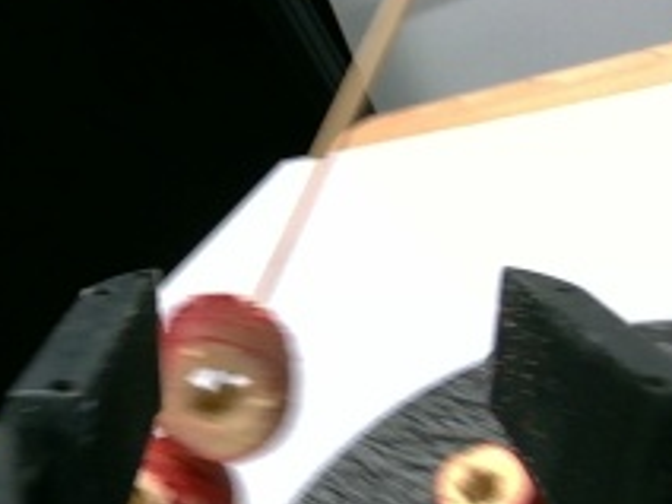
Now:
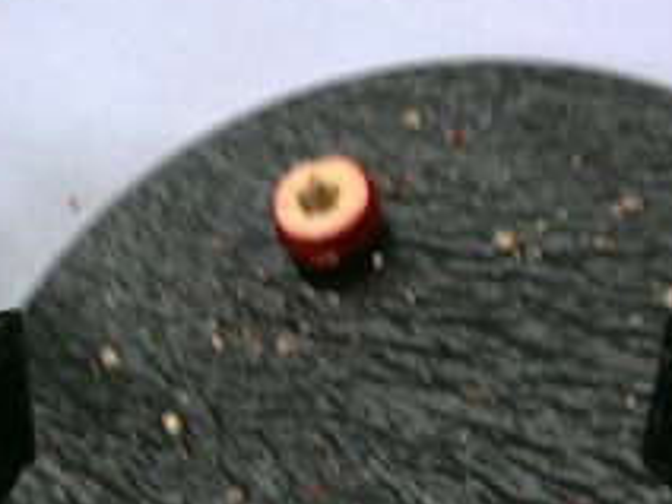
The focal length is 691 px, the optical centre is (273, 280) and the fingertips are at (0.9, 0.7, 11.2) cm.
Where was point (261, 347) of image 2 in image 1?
out of view
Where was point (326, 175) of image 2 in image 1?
[484, 464]
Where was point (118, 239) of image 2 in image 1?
out of view
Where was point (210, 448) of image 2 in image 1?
out of view
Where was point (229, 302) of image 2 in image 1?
out of view
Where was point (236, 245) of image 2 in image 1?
out of view
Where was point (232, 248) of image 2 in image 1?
out of view
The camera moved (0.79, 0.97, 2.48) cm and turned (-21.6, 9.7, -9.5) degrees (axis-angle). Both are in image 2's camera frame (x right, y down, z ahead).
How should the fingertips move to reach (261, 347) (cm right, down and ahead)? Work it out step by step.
In image 1: out of view, so can't triangulate
Depth ≈ 18.1 cm
Right of the camera = (x - centre x) · depth / focal length = (261 - 273) · 18.1 / 691 = -0.3 cm
Down from the camera = (y - centre y) · depth / focal length = (347 - 280) · 18.1 / 691 = 1.8 cm
Offset = (right, down, depth) - fingertips = (-0.3, 1.8, 18.1) - (0.9, 0.7, 11.2) = (-1.2, 1.1, 6.9) cm
Is that point where the fingertips would close? no
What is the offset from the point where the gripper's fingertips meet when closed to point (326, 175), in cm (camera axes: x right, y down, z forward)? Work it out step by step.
In image 1: (484, 464)
Lens distortion: small
With the camera's turn undone = (484, 464) rotated by (21.6, -9.7, 9.5) degrees = (346, 219)
Parallax in y = 219 - 175 = 44 px
Pixels from centre = 219 - 280 = -61 px
Depth = (focal length · move down - pixels from centre · move ahead) / parallax = (691 · 0.97 - (-61) · 2.48) / 44 = (670.27 - (-151.28)) / 44 = 821.55 / 44 = 18.7 cm
Right of the camera = (x - centre x) · depth / focal length = (326 - 273) · 18.7 / 691 = 1.4 cm
Down from the camera = (y - centre y) · depth / focal length = (175 - 280) · 18.7 / 691 = -2.8 cm
Offset = (right, down, depth) - fingertips = (1.4, -2.8, 18.7) - (0.9, 0.7, 11.2) = (0.5, -3.5, 7.5) cm
Is that point where the fingertips would close? no
